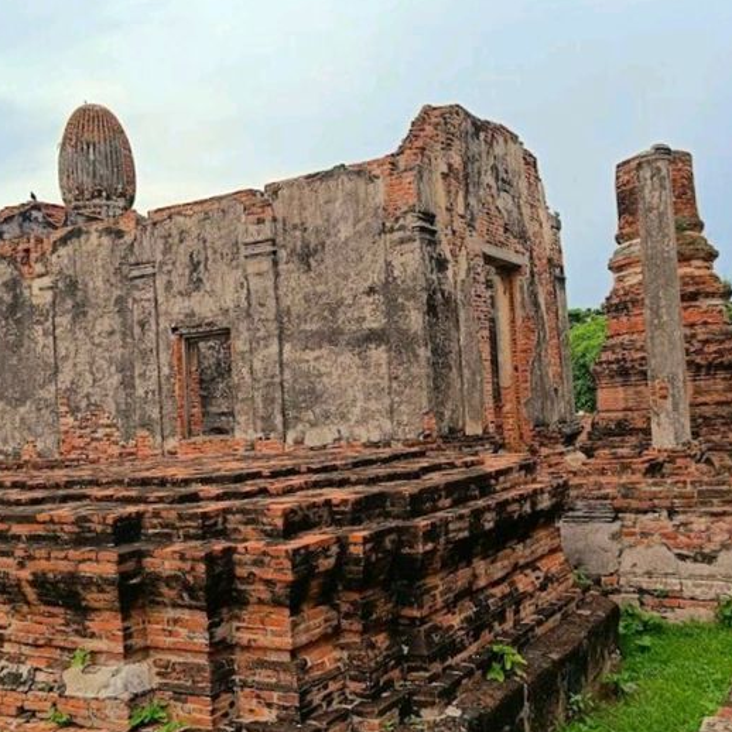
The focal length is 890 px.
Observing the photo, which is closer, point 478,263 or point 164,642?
point 164,642

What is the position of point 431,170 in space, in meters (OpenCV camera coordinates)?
(0.70, -2.10, 9.59)

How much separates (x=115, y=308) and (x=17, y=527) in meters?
7.63

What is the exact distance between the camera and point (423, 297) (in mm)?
9225

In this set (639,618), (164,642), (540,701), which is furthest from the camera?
(639,618)

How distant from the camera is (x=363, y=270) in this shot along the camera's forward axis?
9.64 meters

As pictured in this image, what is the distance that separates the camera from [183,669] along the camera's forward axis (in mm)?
3700

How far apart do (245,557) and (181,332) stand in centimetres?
752

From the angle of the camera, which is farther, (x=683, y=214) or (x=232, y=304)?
(x=683, y=214)

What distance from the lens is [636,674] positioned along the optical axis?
5.95m

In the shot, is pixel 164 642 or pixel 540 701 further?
pixel 540 701

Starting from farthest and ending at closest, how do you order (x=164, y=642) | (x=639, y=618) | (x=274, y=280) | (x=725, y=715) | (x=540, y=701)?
1. (x=274, y=280)
2. (x=639, y=618)
3. (x=540, y=701)
4. (x=164, y=642)
5. (x=725, y=715)

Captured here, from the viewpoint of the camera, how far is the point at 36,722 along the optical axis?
3.81 metres

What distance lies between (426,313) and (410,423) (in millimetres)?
1152

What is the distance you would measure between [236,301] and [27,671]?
691 cm

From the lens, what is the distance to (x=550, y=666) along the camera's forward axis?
16.1 feet

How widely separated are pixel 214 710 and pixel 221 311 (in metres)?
7.35

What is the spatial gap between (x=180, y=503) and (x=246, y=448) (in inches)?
246

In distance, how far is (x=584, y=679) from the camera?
5.42 meters

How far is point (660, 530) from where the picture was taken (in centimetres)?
751

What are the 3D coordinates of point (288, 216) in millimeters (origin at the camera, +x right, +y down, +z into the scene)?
(-876, -1695, 10166)

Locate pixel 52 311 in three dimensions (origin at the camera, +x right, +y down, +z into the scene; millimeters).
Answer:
(-4137, -719, 11811)

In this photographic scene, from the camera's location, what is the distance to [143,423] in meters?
11.1
